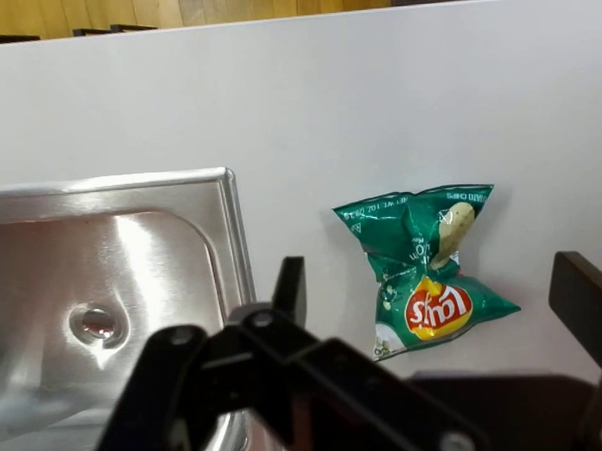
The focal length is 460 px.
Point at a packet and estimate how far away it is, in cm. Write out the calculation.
Pixel: (419, 270)
Edge pixels: (411, 192), (452, 339)
Apparent size = sqrt((452 - 411)^2 + (339 - 192)^2) = 153 px
Real size: about 12.3 cm
Depth = focal length * real size / apparent size = 460 * 12.3 / 153 = 37.0 cm
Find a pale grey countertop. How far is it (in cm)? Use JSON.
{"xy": [288, 113], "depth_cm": 37.3}
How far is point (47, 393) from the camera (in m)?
0.592
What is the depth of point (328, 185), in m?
0.394
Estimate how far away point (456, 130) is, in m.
0.373
